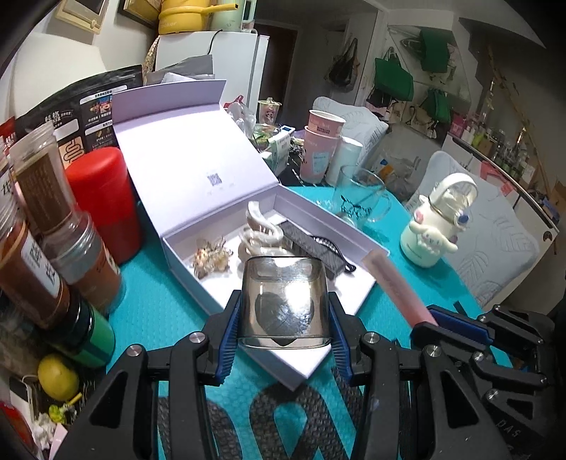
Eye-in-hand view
Q: What depth would a depth sensor at the camera report for the box lid located at (187, 148)?
A: Around 29.4 centimetres
Q: What depth would a depth sensor at the camera report for the open lilac box located at (357, 244)?
A: Around 32.3 centimetres
Q: What depth would a depth sensor at the camera report for the small gold clip located at (212, 256)?
A: Around 26.6 centimetres
Q: What depth would a depth sensor at the camera report for the red canister located at (102, 201)?
A: Around 19.2 centimetres
Q: What depth would a depth sensor at the camera report for pixel (105, 206)?
A: Around 19.8 centimetres
Q: What depth would a depth sensor at the camera report for pixel (205, 310)?
A: Around 23.6 centimetres
Q: what depth is pixel (307, 64) at
A: Around 244.9 centimetres
Q: Estimate the camera's range to pixel (144, 320).
A: Around 21.1 centimetres
